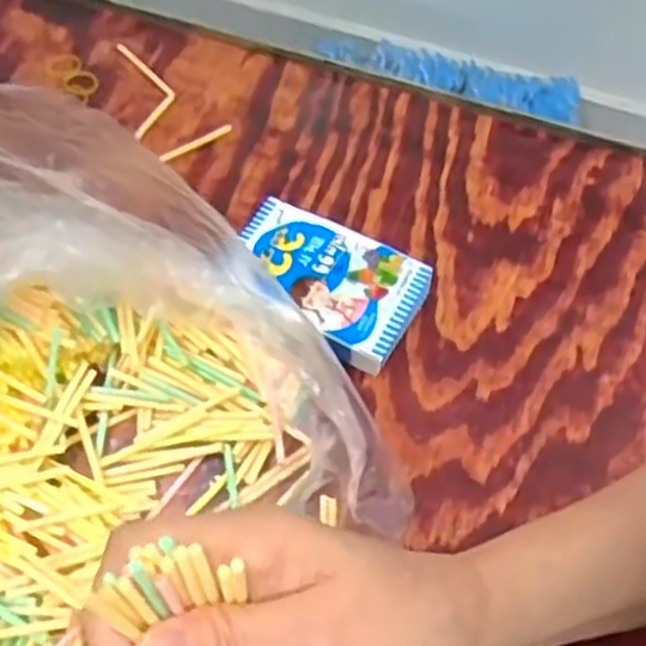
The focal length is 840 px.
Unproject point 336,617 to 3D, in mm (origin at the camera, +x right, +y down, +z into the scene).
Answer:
(4, 87, 244)

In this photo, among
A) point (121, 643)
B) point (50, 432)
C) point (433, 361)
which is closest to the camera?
point (121, 643)

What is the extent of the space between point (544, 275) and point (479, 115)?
5.38 inches

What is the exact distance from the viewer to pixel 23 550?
0.383 metres

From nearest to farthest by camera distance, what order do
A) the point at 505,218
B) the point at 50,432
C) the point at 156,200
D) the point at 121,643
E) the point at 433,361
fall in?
the point at 121,643 → the point at 156,200 → the point at 50,432 → the point at 433,361 → the point at 505,218

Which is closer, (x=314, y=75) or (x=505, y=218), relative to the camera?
(x=505, y=218)

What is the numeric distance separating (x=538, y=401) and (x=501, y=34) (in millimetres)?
930

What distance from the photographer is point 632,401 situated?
0.458 m

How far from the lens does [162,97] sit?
1.853 ft

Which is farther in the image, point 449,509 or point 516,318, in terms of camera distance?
point 516,318

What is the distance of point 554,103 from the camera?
3.977 feet

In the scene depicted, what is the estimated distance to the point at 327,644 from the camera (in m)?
0.243

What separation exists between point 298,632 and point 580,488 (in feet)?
0.757

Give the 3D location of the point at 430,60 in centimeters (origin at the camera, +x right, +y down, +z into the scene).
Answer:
(15.2, -37.0, 120.6)

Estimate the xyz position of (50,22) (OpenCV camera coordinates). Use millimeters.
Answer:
(-188, -208, 597)

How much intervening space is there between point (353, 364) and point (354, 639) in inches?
8.83

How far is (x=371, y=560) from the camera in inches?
10.18

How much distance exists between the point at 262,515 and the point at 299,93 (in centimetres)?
38.1

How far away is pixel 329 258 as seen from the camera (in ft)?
1.537

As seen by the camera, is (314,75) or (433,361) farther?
(314,75)

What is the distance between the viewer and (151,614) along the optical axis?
250 mm

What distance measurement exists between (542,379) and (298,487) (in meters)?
0.154

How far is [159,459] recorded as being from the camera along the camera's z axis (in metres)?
0.427
